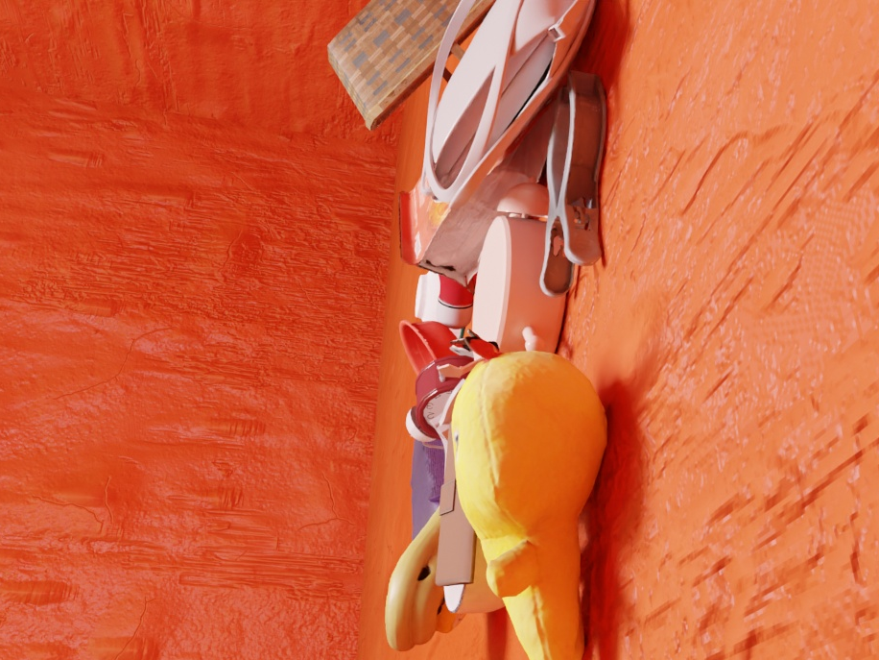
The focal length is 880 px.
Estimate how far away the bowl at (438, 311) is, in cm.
120.9
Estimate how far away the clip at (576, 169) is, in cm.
61.9
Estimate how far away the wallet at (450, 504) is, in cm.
61.4
